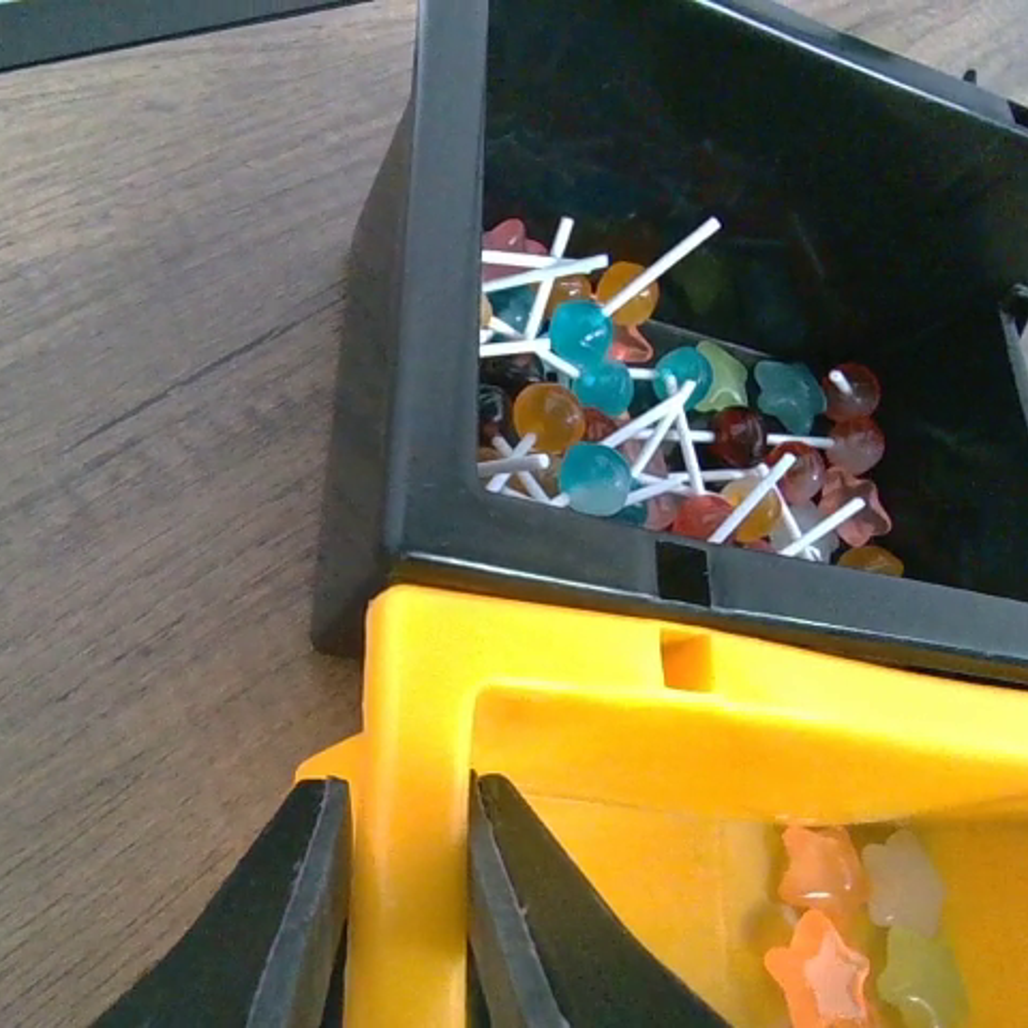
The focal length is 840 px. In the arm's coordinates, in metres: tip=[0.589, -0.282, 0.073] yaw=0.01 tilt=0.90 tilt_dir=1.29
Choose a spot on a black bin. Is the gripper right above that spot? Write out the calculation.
Black bin: pixel (919, 187)
Going straight down, the gripper lands at: (403, 827)
Offset right in the picture ~ 0.110 m
Offset up in the picture ~ 0.124 m
Picture right, in the arm's axes = (cos(yaw), sin(yaw)) = (cos(0.01), sin(0.01)) = (1.000, 0.010)
Picture up, in the arm's axes = (-sin(yaw), cos(yaw)) = (-0.010, 1.000)
Move = offset right * picture right + offset up * picture up = 0.110 * (1.000, 0.010) + 0.124 * (-0.010, 1.000) = (0.109, 0.125) m
New position = tip + move = (0.589, -0.282) + (0.109, 0.125) = (0.698, -0.157) m
Distance to move = sqrt(0.109**2 + 0.125**2) = 0.166 m
Lined up (within 0.02 m)? 0.166 >= 0.02, so no
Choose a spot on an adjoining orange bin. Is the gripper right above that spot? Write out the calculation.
Adjoining orange bin: pixel (658, 744)
Going straight down, the gripper lands at: (403, 827)
Offset right in the picture ~ 0.034 m
Offset up in the picture ~ 0.011 m
Picture right, in the arm's axes = (cos(yaw), sin(yaw)) = (cos(0.01), sin(0.01)) = (1.000, 0.010)
Picture up, in the arm's axes = (-sin(yaw), cos(yaw)) = (-0.010, 1.000)
Move = offset right * picture right + offset up * picture up = 0.034 * (1.000, 0.010) + 0.011 * (-0.010, 1.000) = (0.034, 0.011) m
New position = tip + move = (0.589, -0.282) + (0.034, 0.011) = (0.623, -0.271) m
Distance to move = sqrt(0.034**2 + 0.011**2) = 0.036 m
Lined up (within 0.02 m)? 0.036 >= 0.02, so no
